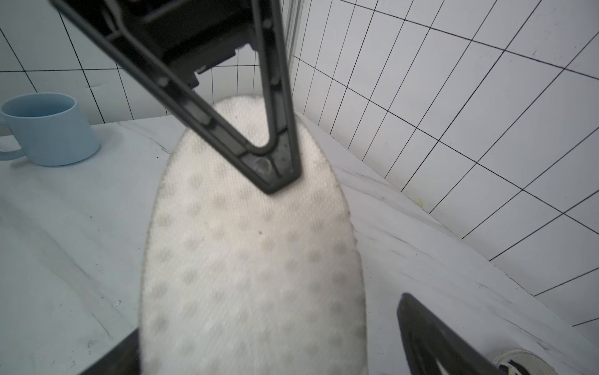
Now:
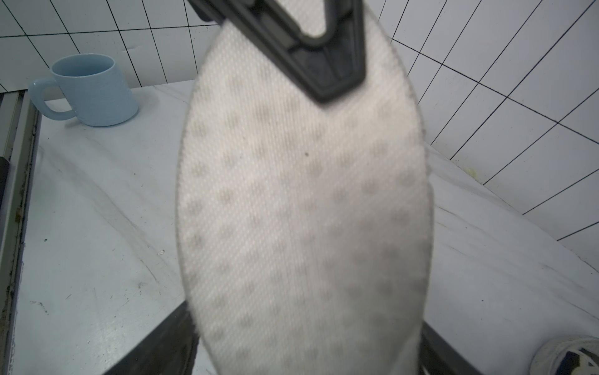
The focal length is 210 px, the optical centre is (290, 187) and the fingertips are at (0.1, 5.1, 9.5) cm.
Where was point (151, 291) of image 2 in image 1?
[102, 350]
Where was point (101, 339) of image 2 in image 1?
out of view
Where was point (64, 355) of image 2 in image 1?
out of view
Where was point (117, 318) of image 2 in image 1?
out of view
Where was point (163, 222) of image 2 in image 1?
[120, 269]
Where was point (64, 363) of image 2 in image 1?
out of view
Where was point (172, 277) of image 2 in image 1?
[129, 330]
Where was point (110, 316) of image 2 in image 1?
out of view
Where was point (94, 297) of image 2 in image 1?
[32, 364]
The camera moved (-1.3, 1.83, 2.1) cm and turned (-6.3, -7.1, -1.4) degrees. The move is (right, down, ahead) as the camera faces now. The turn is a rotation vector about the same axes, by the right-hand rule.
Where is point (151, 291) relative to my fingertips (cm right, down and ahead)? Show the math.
Match in image 1: (102, 350)
Lens distortion: small
Corrected for the turn = (102, 350) rotated by (6.3, 7.1, 1.4) degrees = (152, 300)
Parallax in y = 300 − 291 = 9 px, too small to triangulate
Depth ≈ 24.0 cm
Right of the camera ≈ -15.9 cm
Down from the camera ≈ 11.2 cm
Offset = (right, down, depth) − fingertips = (-15.9, 11.2, 24.0) − (0.1, 5.1, 9.5) = (-16.0, 6.1, 14.5) cm
If I closed now, would that point be between the fingertips? no
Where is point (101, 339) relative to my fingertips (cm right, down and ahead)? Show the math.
Match in image 1: out of view, so can't triangulate
Depth ≈ 20.8 cm
Right of the camera ≈ -18.8 cm
Down from the camera ≈ 14.2 cm
Offset = (right, down, depth) − fingertips = (-18.8, 14.2, 20.8) − (0.1, 5.1, 9.5) = (-18.9, 9.1, 11.3) cm
If I closed now, would that point be between the fingertips? no
